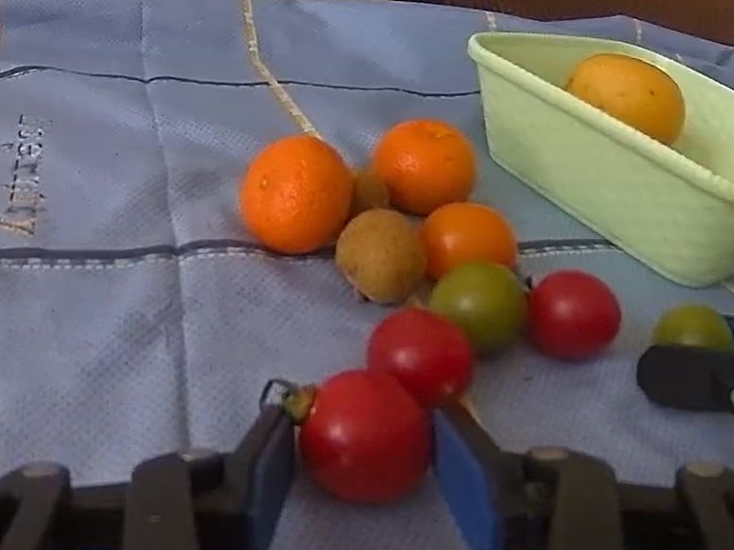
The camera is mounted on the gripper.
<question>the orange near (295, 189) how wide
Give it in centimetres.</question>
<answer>Around 3.6 centimetres across.</answer>
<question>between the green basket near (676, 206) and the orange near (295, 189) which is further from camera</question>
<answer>It would be the green basket.</answer>
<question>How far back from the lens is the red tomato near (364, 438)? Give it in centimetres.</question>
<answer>That's 14.4 centimetres.</answer>
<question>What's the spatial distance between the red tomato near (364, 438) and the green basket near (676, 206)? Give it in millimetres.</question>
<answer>About 173 millimetres.</answer>
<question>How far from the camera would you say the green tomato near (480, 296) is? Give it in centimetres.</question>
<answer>I'd say 20.4 centimetres.</answer>
